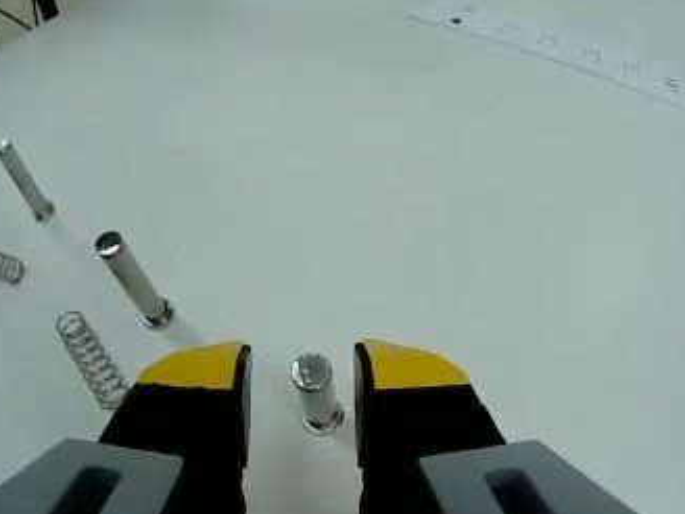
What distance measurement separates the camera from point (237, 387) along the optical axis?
3.68 inches

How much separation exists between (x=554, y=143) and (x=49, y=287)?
319mm

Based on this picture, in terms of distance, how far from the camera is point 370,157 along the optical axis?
0.261m

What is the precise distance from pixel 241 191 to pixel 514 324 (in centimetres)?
16.4

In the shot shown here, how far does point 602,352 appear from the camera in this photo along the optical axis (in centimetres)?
17.9

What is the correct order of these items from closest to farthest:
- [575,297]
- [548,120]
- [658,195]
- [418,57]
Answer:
[575,297]
[658,195]
[548,120]
[418,57]

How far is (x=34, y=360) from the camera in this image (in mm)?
180

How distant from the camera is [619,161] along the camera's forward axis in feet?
0.817

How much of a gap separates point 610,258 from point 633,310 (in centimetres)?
3.3

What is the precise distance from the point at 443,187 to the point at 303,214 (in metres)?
0.080

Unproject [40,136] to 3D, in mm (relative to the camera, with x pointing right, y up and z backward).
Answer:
(-244, 87, -289)

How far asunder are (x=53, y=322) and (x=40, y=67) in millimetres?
341

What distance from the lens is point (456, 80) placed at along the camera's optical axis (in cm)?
30.8

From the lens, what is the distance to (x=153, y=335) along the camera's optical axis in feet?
0.634

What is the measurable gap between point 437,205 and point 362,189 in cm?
4.3

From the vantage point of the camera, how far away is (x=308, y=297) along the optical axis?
8.12 inches

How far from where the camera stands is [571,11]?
39.1 cm

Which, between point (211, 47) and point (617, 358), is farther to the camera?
point (211, 47)

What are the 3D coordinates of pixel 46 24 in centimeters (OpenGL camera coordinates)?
(-40.7, 30.3, -44.6)

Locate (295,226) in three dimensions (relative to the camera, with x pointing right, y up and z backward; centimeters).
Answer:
(-2.5, 1.6, -23.2)

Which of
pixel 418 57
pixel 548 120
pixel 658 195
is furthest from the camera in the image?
pixel 418 57
